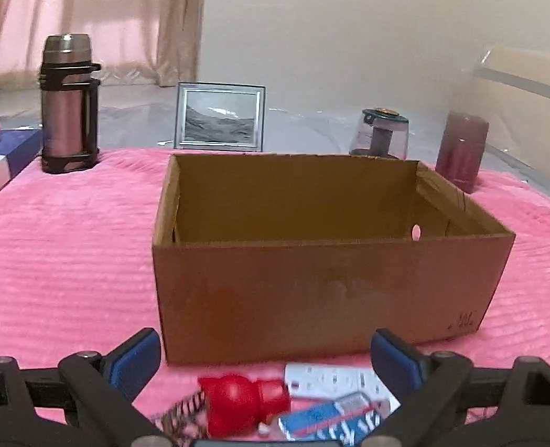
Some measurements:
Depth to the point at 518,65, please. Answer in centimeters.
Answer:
Around 136.5 cm.
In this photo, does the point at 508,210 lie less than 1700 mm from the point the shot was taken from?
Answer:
Yep.
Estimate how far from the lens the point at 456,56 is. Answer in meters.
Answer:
Around 1.558 m.
